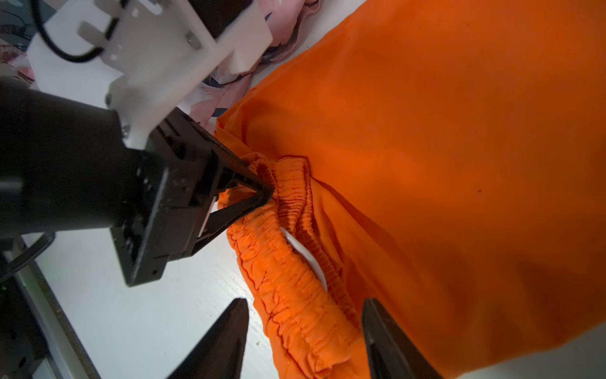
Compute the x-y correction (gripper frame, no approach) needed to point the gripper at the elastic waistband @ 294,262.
Left: 0.7 centimetres and down: 2.1 centimetres
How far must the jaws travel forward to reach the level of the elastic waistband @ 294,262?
4.8 centimetres
